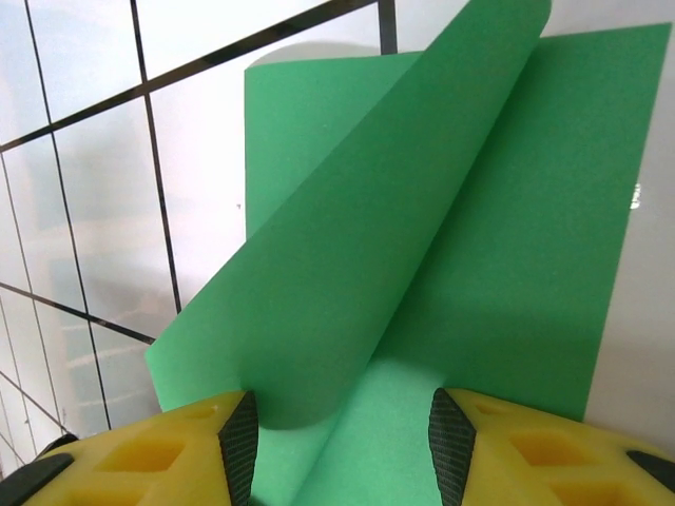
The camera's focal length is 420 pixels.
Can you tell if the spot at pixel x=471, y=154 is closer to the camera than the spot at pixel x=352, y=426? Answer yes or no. yes
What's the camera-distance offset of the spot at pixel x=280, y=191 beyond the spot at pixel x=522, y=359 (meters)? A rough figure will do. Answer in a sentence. Compared with the spot at pixel x=522, y=359, the spot at pixel x=280, y=191 is farther from the lens by 0.03 m.
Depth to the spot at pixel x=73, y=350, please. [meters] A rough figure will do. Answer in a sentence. The scene depth at the spot at pixel x=73, y=350 is 0.25 m.
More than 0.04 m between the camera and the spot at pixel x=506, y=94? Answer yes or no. yes
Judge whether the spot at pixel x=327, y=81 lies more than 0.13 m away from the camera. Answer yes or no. no
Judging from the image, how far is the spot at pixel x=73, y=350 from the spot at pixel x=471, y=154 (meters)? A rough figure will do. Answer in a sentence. Between the spot at pixel x=73, y=350 and the spot at pixel x=471, y=154, the distance is 0.27 m.
